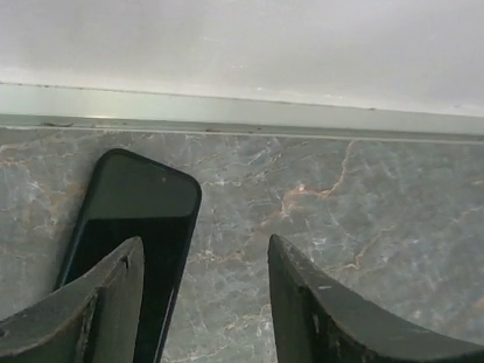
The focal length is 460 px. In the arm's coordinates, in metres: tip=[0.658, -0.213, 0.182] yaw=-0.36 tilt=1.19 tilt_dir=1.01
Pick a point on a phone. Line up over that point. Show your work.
Phone: at (138, 196)
Spot straight below the gripper: (98, 281)
Offset right in the picture ≈ 0.020 m
Offset up in the picture ≈ 0.055 m
Picture right, in the arm's axes = (cos(yaw), sin(yaw)) = (cos(-0.36), sin(-0.36)) = (0.936, -0.352)
Picture up, in the arm's axes = (-sin(yaw), cos(yaw)) = (0.352, 0.936)
Move = offset right × picture right + offset up × picture up = 0.020 × (0.936, -0.352) + 0.055 × (0.352, 0.936) = (0.038, 0.044) m
New position = tip + move = (0.658, -0.213) + (0.038, 0.044) = (0.696, -0.169) m
Distance to move = √(0.038² + 0.044²) = 0.058 m
Already lined up (within 0.02 m)? 0.058 ≥ 0.02, so no
